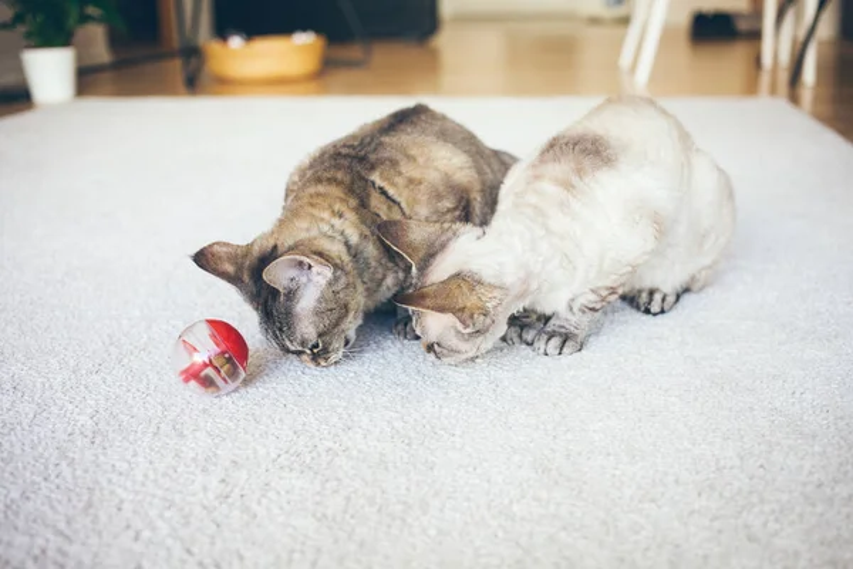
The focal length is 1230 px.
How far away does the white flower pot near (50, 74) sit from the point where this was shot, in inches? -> 111.2 inches
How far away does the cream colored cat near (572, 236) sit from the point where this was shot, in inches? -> 51.1 inches
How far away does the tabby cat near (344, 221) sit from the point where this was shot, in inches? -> 52.5 inches
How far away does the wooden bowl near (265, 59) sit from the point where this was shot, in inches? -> 125.4 inches
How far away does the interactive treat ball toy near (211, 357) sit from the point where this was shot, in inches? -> 47.8 inches
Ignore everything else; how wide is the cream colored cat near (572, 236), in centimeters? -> 17.7 centimeters
